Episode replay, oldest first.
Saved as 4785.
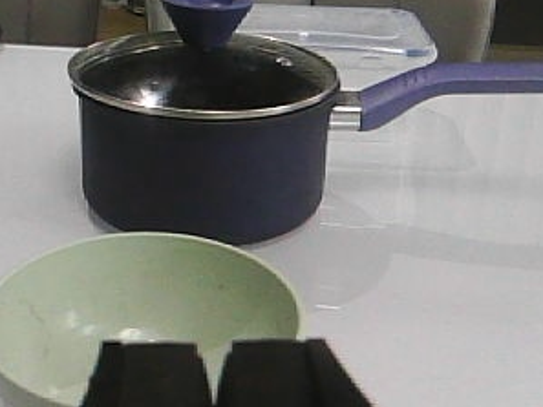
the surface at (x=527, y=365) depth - 0.465 m.
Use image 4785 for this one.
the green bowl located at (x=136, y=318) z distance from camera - 0.447 m.
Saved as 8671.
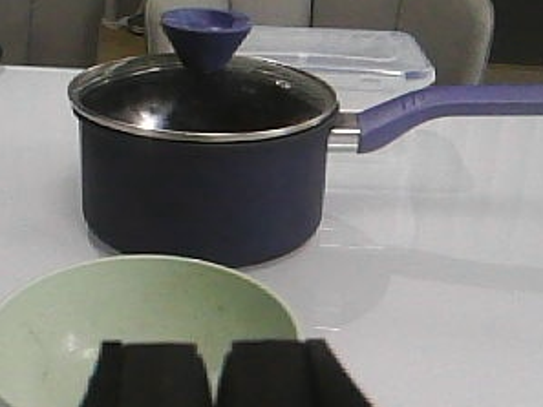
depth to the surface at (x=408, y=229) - 0.625 m.
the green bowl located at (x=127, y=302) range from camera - 0.444 m.
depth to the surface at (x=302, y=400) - 0.105 m.
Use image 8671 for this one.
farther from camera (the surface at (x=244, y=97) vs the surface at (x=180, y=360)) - The surface at (x=244, y=97).
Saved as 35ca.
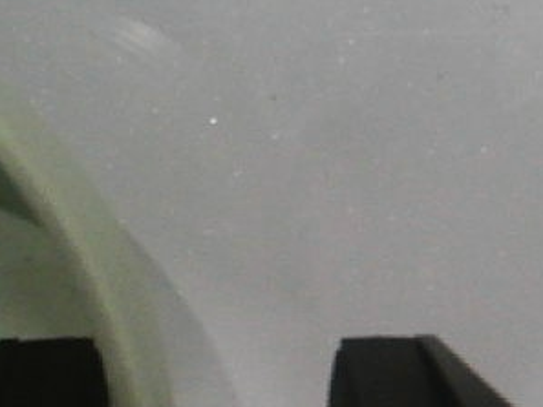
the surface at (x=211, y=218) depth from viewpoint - 0.150 m.
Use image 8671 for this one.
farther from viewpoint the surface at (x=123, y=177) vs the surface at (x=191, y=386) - The surface at (x=123, y=177).
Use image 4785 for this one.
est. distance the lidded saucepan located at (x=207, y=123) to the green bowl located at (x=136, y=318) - 0.120 m.
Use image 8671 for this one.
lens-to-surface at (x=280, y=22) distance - 1.343 m.
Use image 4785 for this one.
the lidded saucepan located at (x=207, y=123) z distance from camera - 0.501 m.
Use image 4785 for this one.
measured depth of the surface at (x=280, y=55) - 0.590 m.
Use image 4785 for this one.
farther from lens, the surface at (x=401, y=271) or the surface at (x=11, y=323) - The surface at (x=401, y=271).
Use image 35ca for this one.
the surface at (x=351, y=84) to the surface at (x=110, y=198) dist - 0.045 m.
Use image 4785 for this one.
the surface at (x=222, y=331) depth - 0.432 m.
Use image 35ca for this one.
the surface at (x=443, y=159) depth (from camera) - 0.143 m.
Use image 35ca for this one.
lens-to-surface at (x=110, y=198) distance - 0.152 m.
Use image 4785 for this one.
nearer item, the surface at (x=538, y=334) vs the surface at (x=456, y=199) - The surface at (x=538, y=334).
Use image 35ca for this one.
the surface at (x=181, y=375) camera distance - 0.154 m.
